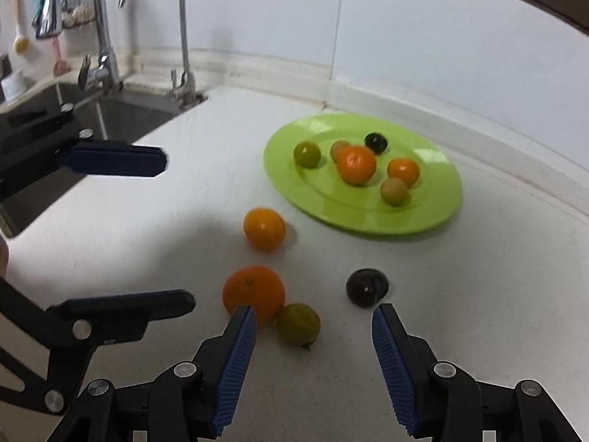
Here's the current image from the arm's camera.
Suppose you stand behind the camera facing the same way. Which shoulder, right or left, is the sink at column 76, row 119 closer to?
left
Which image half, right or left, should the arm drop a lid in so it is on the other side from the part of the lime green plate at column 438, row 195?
left
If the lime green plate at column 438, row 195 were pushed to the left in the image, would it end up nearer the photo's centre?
yes
